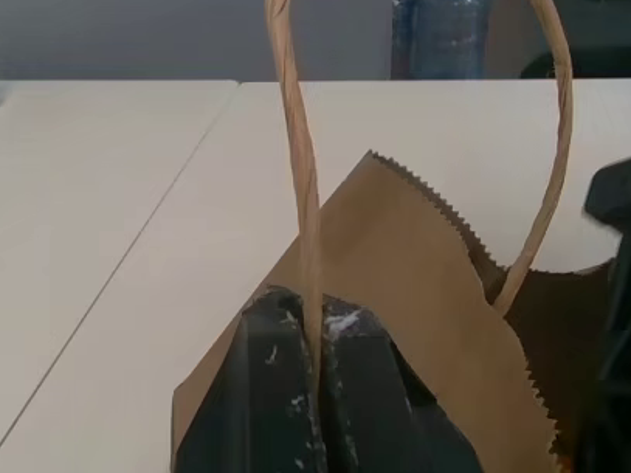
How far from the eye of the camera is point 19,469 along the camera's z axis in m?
0.269

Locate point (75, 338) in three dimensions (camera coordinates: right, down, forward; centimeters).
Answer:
(-13.8, 5.9, 33.8)

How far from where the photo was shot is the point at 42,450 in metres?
0.277

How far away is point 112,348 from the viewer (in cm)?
33.1

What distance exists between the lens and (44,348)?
333mm

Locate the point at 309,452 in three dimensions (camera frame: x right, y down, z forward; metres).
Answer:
(-0.001, 0.022, 0.061)

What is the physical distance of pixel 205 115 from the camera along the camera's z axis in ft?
1.857

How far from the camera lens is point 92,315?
1.158 ft

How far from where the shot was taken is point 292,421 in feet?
0.209

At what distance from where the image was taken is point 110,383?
0.310 m

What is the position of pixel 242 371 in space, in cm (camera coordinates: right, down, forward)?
(-0.8, 1.6, 7.0)

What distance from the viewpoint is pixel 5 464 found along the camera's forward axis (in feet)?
0.890
